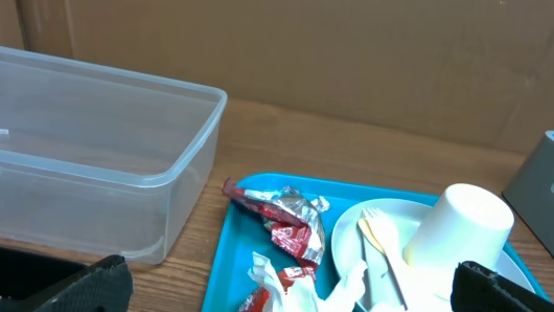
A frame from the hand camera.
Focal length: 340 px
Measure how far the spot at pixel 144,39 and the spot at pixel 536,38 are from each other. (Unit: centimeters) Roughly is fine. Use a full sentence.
The distance separating the spot at pixel 144,39 and the spot at pixel 536,38 is roughly 64 centimeters.

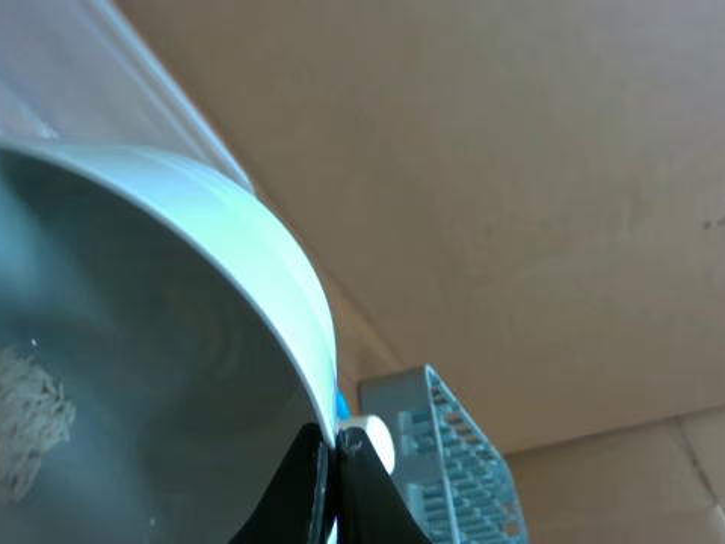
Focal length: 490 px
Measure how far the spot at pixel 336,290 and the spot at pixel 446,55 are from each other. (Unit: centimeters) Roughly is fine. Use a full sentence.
The distance separating the spot at pixel 336,290 and the spot at pixel 446,55 is roughly 38 centimeters.

